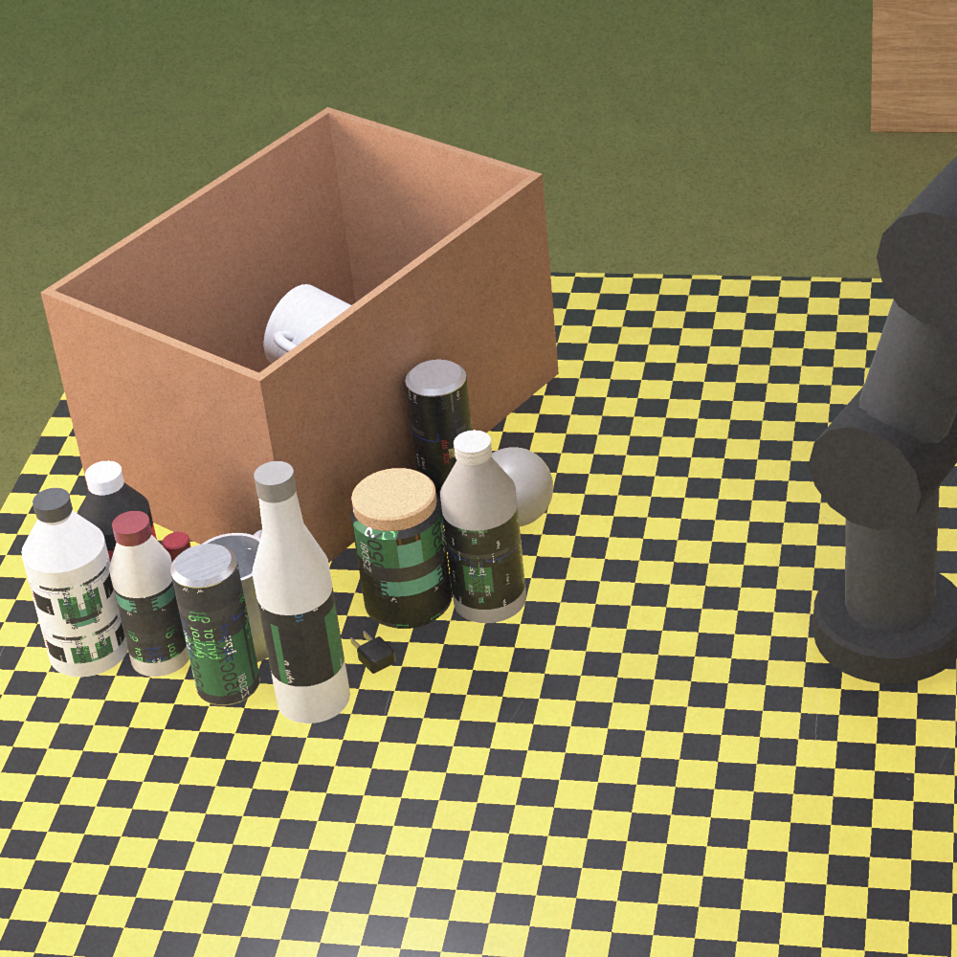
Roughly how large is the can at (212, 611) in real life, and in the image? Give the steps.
Physical span ≈ 14.0 cm
Edge pixels: (199, 544), (231, 705)
Apparent span = sqrt((231 - 199)^2 + (705 - 544)^2) = 164 px
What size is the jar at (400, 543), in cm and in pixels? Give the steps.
Physical span ≈ 13.5 cm
Edge pixels: (389, 469), (413, 627)
Apparent span = sqrt((413 - 389)^2 + (627 - 469)^2) = 160 px
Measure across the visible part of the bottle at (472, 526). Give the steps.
Physical span ≈ 6.2 cm
Edge pixels: (444, 530), (519, 522)
Apparent span = sqrt((519 - 444)^2 + (530 - 522)^2) = 75 px
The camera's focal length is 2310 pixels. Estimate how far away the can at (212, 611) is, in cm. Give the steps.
Distance = focal length * physical span / apparent span = 2310 * 14.0 / 164 = 197.2 cm
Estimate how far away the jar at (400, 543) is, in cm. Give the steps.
Distance = focal length * physical span / apparent span = 2310 * 13.5 / 160 = 194.9 cm
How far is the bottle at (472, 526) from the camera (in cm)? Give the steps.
Distance = focal length * physical span / apparent span = 2310 * 6.2 / 75 = 191.0 cm
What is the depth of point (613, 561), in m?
1.993
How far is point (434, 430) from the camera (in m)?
2.010
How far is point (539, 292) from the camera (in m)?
2.153
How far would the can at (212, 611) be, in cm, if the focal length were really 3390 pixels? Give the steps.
Distance = focal length * physical span / apparent span = 3390 * 14.0 / 164 = 289.4 cm
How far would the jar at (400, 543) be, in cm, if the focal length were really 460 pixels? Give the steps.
Distance = focal length * physical span / apparent span = 460 * 13.5 / 160 = 38.8 cm
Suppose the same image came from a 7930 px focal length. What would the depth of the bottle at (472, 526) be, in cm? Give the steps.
Distance = focal length * physical span / apparent span = 7930 * 6.2 / 75 = 655.5 cm
